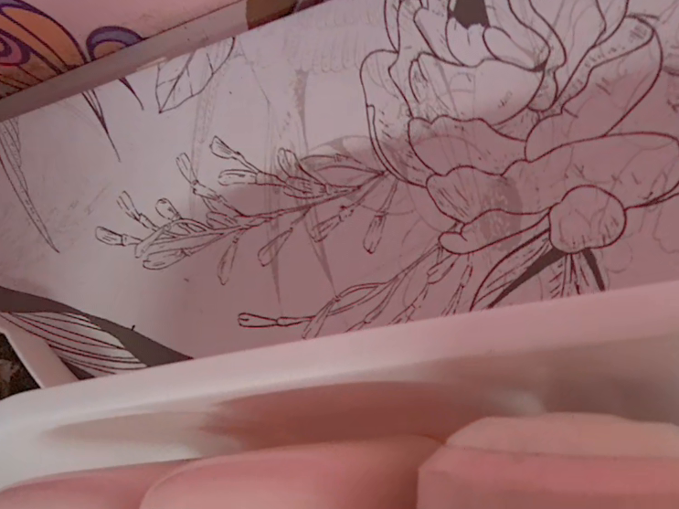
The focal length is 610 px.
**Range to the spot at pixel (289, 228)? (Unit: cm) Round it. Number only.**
22

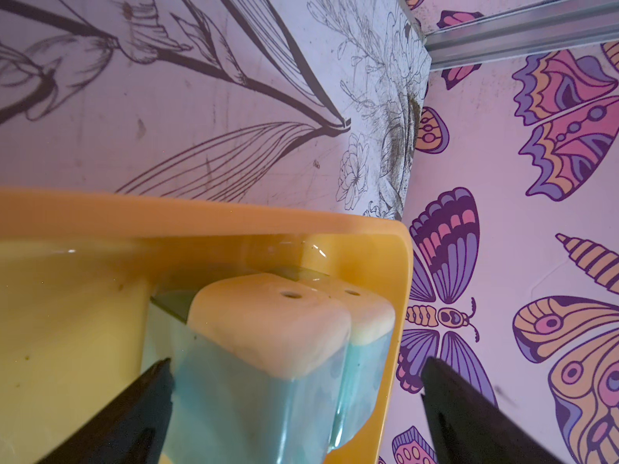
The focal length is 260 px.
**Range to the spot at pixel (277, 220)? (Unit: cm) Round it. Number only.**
8

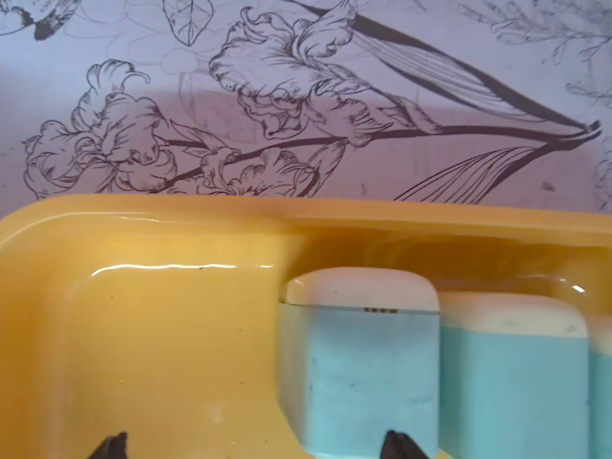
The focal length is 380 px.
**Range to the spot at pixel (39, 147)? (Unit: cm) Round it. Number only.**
20

